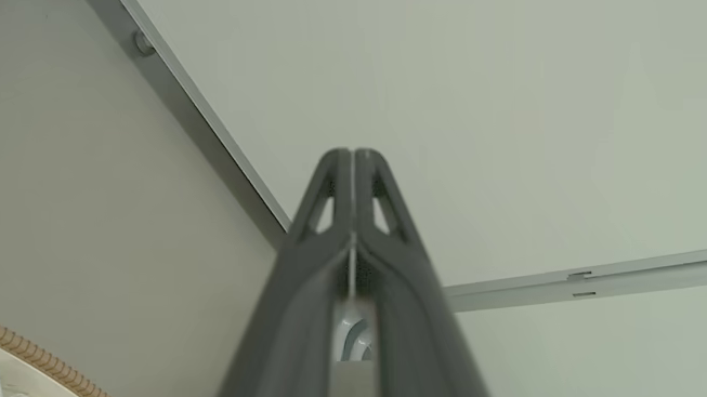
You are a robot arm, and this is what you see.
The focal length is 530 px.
Can you measure pixel (297, 135) to pixel (575, 374), in centimetres?
Answer: Straight line: 72.9 cm.
Tell me the distance between the camera and pixel (387, 51). [centimetres]
Answer: It's 60.3 cm away.
Distance between pixel (387, 51) and pixel (482, 41) please
[centimetres]
Answer: Approximately 10.8 cm.
what is distance between pixel (248, 139) and pixel (553, 342)
[centimetres]
Answer: 65.8 cm or so.
please estimate depth for pixel (57, 41)
[centimetres]
Answer: Its depth is about 58.3 cm.
Depth of pixel (297, 135) from the viewer, in centimetres?
Answer: That's 71.7 cm.
